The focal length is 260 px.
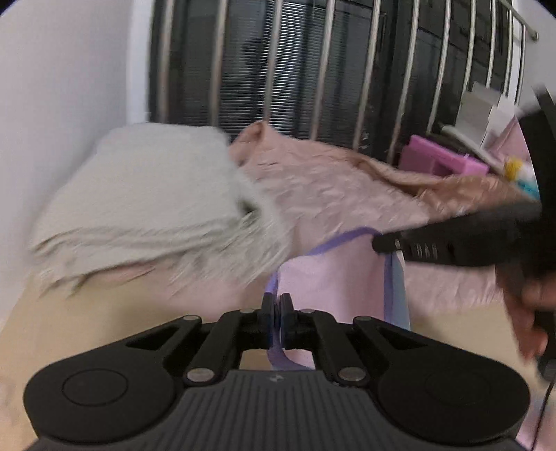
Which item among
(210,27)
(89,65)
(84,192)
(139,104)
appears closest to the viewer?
(84,192)

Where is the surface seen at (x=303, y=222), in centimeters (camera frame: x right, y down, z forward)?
(3.9, -2.0, 40.2)

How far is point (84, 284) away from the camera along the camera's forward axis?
0.824 ft

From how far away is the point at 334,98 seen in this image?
0.62m

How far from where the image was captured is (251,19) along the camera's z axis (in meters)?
0.47

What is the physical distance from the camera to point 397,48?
56.6 centimetres

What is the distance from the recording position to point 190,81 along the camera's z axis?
1.802 feet

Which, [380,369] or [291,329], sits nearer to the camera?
[380,369]

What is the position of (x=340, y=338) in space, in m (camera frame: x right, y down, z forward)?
(0.021, 0.034, 0.079)

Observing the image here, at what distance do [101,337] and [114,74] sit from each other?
596 mm

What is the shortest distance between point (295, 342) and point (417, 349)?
0.05 meters

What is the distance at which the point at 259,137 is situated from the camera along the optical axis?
23.05 inches

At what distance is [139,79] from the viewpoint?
0.55 meters

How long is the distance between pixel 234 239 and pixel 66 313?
220 millimetres

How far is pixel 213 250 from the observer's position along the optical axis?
0.28 m

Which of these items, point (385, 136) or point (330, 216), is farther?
point (385, 136)

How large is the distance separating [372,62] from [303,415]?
75.3cm
